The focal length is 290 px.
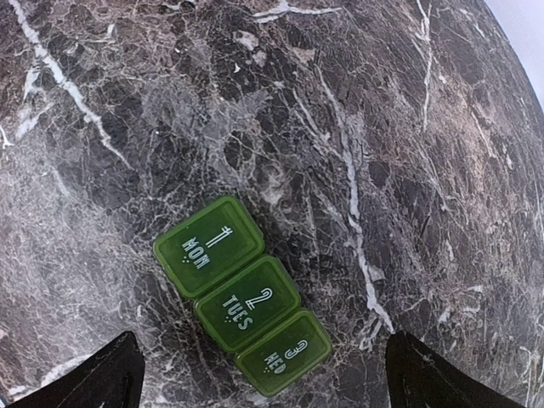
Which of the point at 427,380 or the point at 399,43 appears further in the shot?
the point at 399,43

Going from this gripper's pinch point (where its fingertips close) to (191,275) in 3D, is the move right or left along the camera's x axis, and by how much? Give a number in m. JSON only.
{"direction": "left", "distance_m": 0.028}

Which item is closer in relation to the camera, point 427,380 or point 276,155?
point 427,380

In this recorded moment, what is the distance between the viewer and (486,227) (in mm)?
188

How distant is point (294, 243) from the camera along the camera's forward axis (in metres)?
0.147

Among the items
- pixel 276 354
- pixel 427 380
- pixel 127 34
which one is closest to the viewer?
pixel 427 380

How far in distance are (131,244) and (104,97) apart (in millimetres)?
78

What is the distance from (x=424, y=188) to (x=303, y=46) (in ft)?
0.393

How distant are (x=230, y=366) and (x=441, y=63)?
27.0 centimetres

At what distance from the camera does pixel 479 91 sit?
0.676ft

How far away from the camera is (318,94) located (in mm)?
160

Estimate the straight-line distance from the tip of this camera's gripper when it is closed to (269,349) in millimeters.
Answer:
22

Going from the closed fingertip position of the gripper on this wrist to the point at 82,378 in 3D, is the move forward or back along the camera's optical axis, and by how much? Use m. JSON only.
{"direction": "back", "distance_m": 0.034}

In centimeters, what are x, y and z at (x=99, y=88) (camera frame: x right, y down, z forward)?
(-8.8, -6.1, 12.9)

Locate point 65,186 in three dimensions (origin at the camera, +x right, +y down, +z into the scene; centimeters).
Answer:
(-9.8, -0.9, 12.1)

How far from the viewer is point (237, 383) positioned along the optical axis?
0.432ft

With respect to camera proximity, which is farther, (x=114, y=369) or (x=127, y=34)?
(x=127, y=34)

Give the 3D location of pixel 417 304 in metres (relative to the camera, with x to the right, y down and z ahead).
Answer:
(0.099, 0.065, 0.163)

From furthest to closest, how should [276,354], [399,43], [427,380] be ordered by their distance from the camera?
[399,43], [276,354], [427,380]

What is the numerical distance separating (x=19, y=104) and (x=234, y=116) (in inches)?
4.95

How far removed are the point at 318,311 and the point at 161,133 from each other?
4.81 inches

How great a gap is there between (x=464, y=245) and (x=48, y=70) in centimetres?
29.6

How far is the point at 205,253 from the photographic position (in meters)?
0.111

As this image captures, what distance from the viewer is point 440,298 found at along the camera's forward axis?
6.64 inches

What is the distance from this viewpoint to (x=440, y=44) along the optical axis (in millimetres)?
199

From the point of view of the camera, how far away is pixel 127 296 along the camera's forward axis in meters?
0.124

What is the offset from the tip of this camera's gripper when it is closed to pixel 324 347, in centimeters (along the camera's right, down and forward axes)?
(2.7, 1.3, 2.7)
